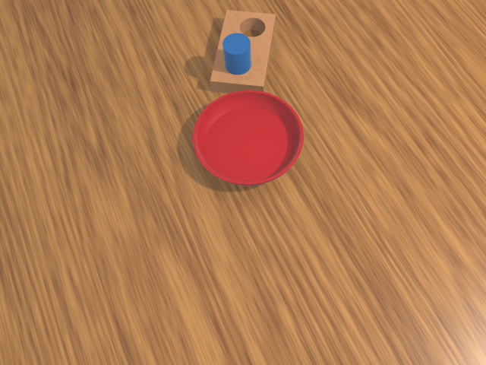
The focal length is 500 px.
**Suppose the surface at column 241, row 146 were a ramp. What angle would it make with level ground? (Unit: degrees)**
0

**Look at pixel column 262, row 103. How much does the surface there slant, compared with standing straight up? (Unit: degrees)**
35

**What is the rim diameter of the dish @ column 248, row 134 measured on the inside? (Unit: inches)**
3

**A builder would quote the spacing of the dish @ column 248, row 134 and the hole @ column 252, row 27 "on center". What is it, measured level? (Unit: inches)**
4

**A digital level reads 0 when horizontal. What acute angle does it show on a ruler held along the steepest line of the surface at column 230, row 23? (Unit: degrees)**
0

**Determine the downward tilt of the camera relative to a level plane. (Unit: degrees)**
63

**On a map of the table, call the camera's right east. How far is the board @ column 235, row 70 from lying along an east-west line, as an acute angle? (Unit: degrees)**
81

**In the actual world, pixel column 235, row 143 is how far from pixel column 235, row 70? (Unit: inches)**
2

